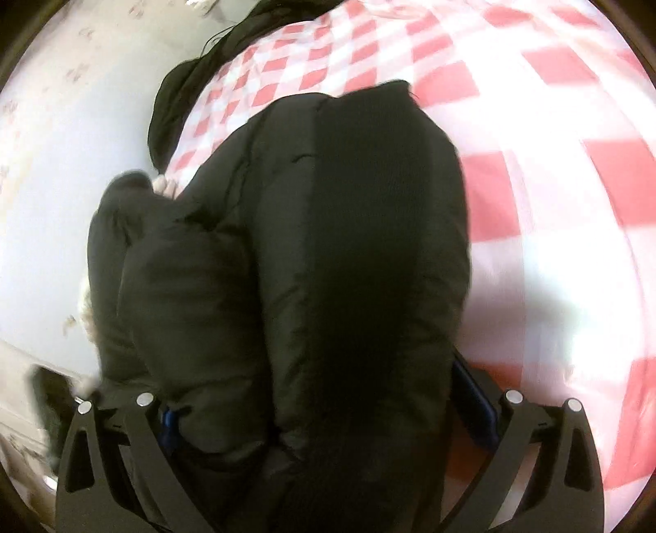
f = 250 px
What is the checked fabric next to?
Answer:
It is next to a puffy black item that looks like a padded jacket.
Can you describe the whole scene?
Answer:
A puffy black item, probably a padded jacket, is bunched up in front of the camera between two dark gripper fingers. Behind it is a pink-and-white checked cloth, with another piece of black fabric toward the top. A pale, marked surface shows on the left.
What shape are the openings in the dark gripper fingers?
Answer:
Long and narrow, like slots
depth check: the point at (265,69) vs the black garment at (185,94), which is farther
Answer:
The black garment at (185,94).
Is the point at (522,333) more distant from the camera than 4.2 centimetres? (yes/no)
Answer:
Yes.
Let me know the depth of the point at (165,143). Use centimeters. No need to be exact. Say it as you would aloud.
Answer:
Fifty-four centimetres.
